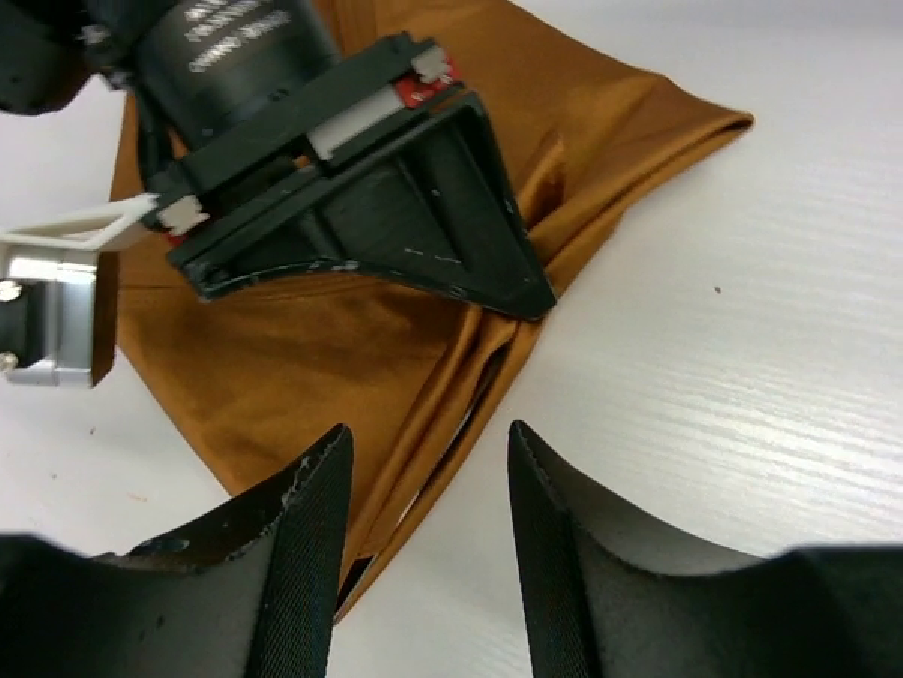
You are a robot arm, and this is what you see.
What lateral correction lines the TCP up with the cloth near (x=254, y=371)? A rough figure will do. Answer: left 78mm
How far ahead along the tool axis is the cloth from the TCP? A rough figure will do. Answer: 86mm
